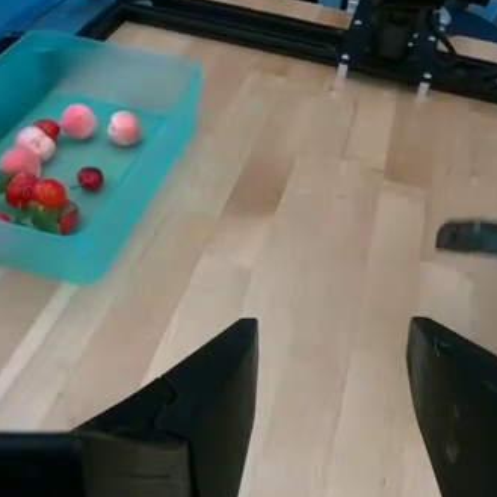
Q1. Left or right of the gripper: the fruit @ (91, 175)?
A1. Looks like left.

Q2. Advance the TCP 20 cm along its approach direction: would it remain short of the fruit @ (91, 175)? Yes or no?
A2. Yes

